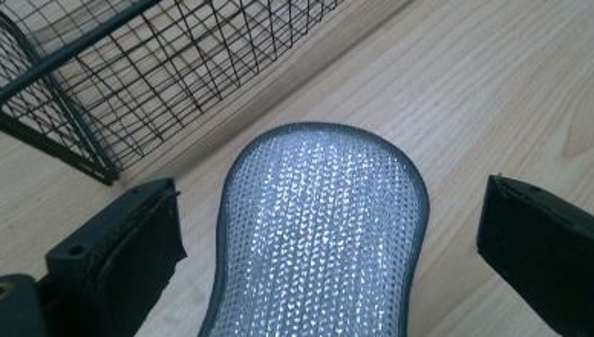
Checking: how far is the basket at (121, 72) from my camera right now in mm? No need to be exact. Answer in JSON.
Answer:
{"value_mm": 205}
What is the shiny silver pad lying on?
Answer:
The silver pad is lying on a light wood-look surface.
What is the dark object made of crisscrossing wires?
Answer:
A wire basket
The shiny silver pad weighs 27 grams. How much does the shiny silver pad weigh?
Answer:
The shiny silver pad weighs 27 grams.
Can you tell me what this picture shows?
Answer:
A robot gripper's black jaws are on either side of a shiny silver pad with dark edging, on a light wood-look surface near a dark wire basket.
